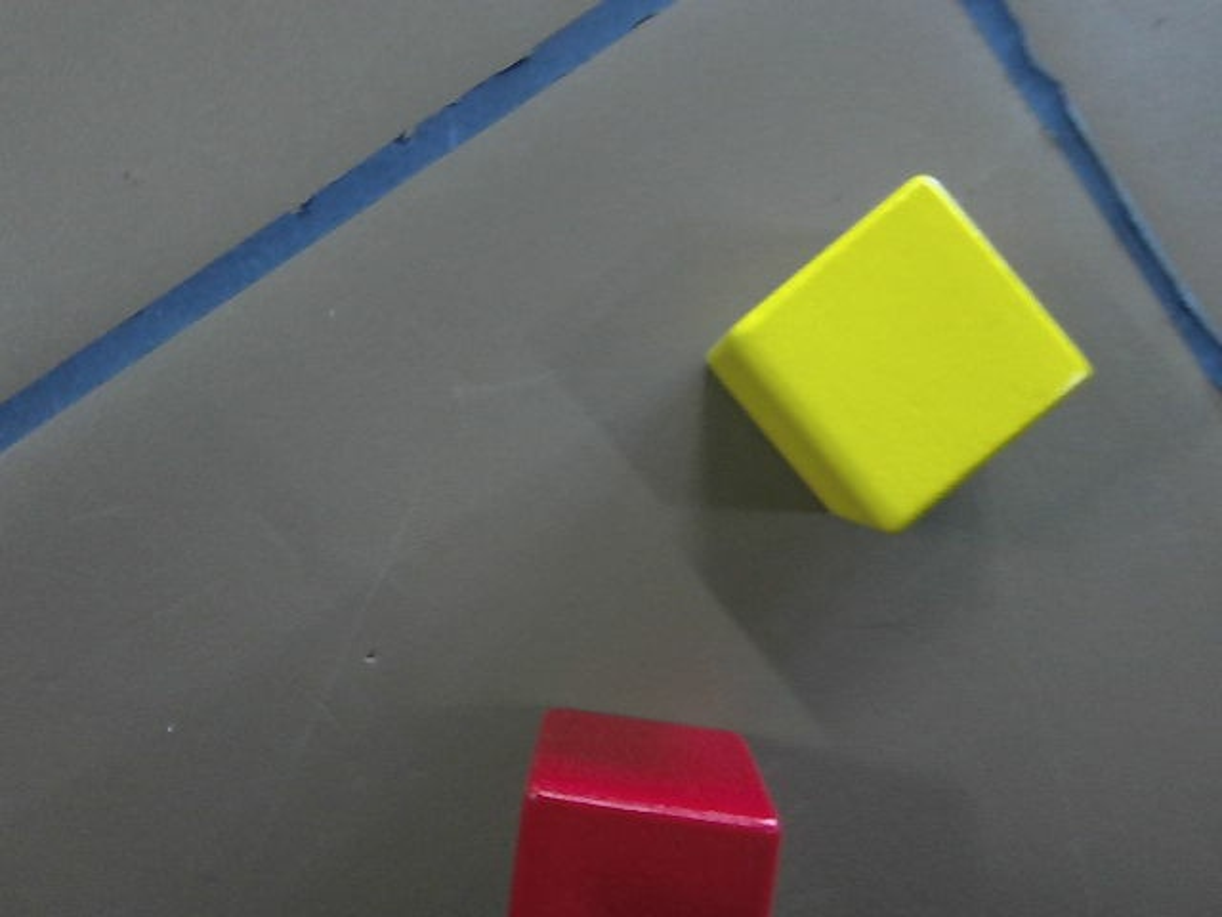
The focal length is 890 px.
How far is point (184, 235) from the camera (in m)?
0.213
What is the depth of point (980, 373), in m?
0.163
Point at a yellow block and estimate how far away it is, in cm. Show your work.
Pixel: (905, 354)
Endpoints: (812, 259), (980, 463)
Apparent size = sqrt((980 - 812)^2 + (463 - 259)^2) = 264 px
Actual size: about 4.9 cm
Depth = focal length * actual size / apparent size = 890 * 4.9 / 264 = 16.5 cm
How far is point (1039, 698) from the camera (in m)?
0.214
